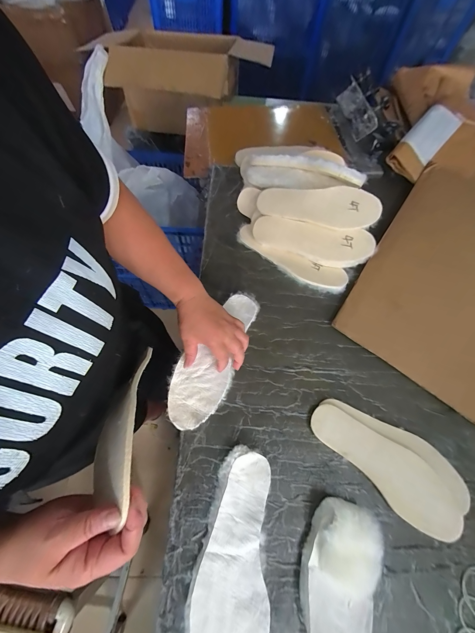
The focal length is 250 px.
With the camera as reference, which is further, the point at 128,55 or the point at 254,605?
the point at 128,55

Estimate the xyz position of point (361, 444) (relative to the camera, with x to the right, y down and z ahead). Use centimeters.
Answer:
(20.6, 21.3, 41.7)

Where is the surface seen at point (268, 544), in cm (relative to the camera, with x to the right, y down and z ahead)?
(4.5, 32.8, 36.1)

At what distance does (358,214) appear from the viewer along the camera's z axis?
1.730 ft

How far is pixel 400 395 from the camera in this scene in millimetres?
468

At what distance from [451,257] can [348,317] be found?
321mm

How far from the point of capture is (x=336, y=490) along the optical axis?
0.396 m

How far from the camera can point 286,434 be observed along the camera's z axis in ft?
1.405

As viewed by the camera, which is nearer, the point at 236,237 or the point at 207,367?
the point at 207,367

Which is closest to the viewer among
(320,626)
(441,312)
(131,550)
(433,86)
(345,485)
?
(131,550)

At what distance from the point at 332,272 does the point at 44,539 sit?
1.902 ft

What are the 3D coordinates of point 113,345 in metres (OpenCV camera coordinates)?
(-0.134, 0.031, 0.270)

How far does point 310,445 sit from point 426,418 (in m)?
0.222

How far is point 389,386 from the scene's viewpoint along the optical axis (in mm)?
473

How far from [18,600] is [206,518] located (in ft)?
1.418

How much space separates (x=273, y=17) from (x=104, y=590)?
10.007 ft

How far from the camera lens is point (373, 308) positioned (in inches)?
22.40

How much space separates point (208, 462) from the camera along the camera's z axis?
39.9 cm

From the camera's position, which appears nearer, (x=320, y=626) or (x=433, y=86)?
(x=320, y=626)

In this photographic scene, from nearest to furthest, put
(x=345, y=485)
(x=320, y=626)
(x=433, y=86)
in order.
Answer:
(x=320, y=626)
(x=345, y=485)
(x=433, y=86)

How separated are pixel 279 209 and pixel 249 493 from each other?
20.94 inches

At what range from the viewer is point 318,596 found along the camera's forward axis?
1.073 ft

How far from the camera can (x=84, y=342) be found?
22.9cm
